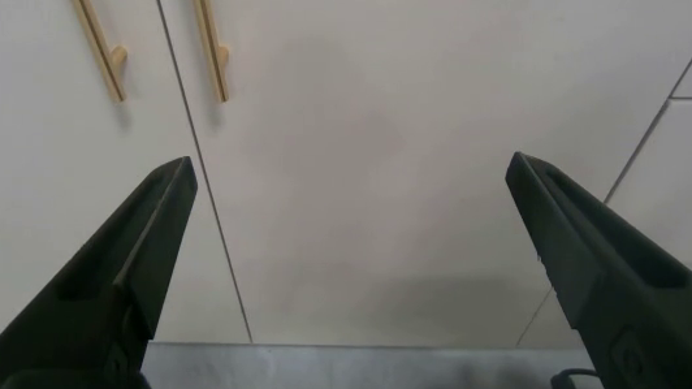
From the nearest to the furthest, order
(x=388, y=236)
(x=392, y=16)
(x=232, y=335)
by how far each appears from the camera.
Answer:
(x=392, y=16) < (x=388, y=236) < (x=232, y=335)

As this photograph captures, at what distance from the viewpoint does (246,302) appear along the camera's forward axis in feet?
1.75

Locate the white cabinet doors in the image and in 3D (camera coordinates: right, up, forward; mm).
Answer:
(337, 117), at (-7, 60, 331)

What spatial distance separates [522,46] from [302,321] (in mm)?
432

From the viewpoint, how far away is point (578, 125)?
34.2cm

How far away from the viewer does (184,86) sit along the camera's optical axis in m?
0.31

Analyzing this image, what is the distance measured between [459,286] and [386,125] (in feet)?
0.85

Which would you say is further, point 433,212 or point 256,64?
point 433,212

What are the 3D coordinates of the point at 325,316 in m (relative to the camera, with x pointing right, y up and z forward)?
(-0.028, -0.163, 0.564)

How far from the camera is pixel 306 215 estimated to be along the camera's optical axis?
41.3 centimetres

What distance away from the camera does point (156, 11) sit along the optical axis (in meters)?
0.27

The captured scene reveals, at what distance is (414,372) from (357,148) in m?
0.51

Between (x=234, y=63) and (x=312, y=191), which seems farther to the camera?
(x=312, y=191)

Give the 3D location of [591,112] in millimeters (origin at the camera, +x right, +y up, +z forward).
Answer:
(189, 63, 334)

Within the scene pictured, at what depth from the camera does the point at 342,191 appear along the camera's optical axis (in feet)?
1.28

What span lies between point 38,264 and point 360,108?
1.393 feet

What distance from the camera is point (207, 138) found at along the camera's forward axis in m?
0.34

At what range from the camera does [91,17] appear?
0.27 m
